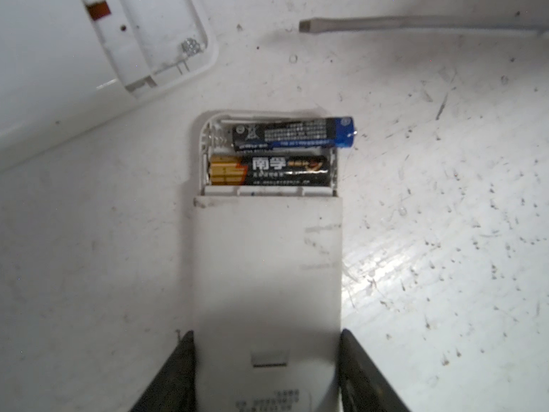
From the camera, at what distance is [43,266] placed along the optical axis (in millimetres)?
90

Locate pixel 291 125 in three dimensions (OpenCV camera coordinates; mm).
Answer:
(6, -27, 87)

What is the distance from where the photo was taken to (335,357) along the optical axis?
0.088m

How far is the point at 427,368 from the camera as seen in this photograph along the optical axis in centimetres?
10.6

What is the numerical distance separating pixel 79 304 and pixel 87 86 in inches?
2.98

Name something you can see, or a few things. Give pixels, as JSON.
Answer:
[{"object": "white remote control", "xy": [266, 261]}]

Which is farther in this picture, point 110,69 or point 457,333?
point 457,333

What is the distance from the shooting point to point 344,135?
85 millimetres

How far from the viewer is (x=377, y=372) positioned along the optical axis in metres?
0.073

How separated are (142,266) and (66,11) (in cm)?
8.4

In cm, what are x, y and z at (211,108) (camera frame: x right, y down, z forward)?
(-2.5, -3.6, 9.5)

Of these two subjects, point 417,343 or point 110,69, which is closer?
point 110,69

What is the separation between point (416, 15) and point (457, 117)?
4.3cm

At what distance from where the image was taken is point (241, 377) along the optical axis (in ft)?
0.274

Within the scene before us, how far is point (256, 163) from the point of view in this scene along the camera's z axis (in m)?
0.087

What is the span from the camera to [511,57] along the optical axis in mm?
107

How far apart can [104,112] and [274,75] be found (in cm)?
6.5
